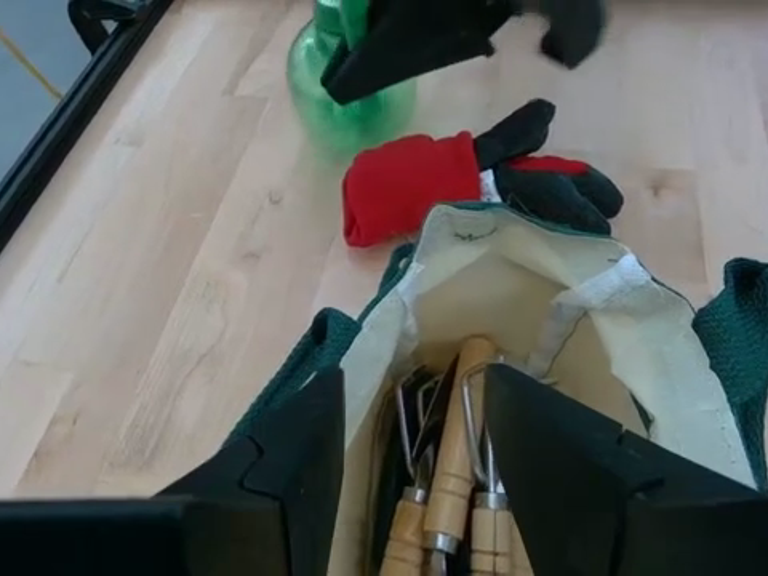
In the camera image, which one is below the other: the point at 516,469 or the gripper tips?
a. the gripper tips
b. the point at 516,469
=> b. the point at 516,469
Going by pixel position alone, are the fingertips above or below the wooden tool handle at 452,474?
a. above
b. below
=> a. above
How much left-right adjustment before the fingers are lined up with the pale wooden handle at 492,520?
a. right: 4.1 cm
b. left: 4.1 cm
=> a. right: 4.1 cm
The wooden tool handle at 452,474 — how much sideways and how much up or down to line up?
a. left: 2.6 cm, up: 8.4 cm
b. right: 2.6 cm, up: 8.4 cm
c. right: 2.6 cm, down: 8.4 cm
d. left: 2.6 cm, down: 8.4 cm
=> c. right: 2.6 cm, down: 8.4 cm
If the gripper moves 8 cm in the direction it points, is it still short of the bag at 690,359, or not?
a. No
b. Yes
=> a. No
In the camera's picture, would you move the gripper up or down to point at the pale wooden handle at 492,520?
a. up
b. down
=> b. down
